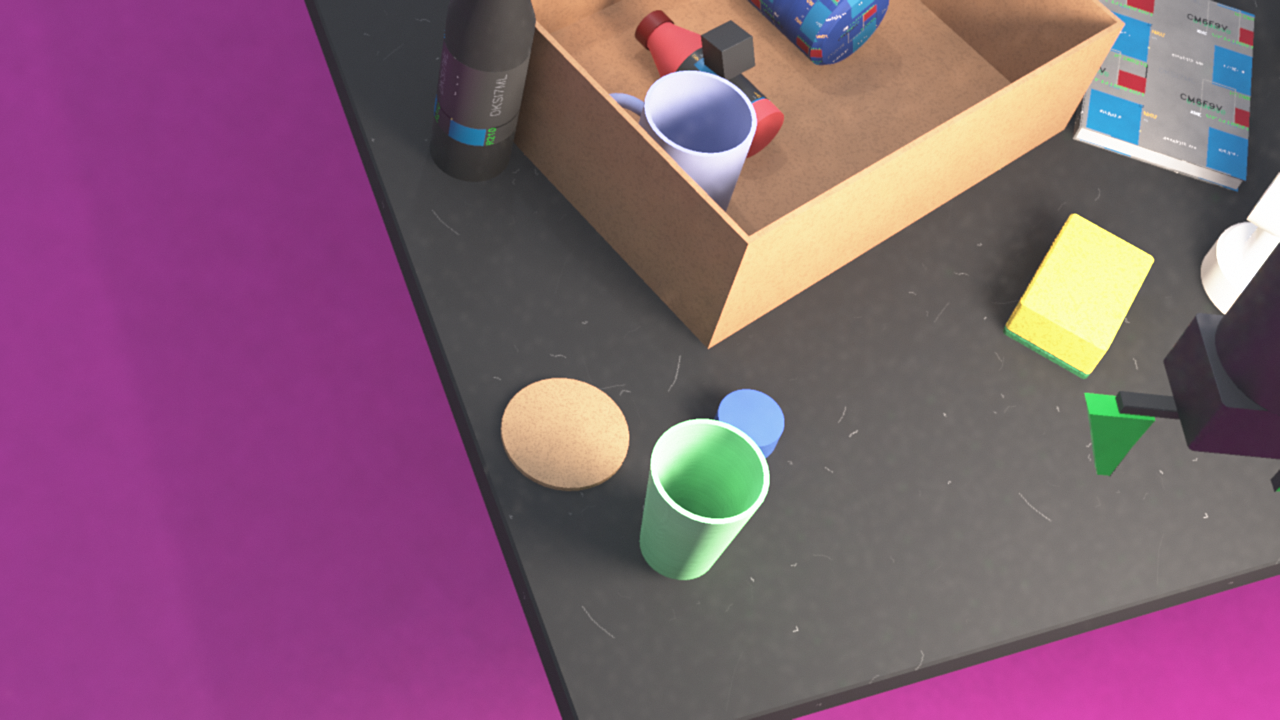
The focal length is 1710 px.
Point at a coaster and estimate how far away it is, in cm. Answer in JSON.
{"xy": [564, 434], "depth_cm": 113.2}
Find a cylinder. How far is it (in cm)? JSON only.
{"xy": [753, 417], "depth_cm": 114.9}
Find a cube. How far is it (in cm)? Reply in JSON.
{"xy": [728, 50], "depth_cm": 125.6}
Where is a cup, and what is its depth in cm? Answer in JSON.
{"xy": [704, 487], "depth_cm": 109.3}
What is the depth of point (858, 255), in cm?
127.4
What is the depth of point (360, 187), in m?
2.04
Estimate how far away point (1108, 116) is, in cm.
139.1
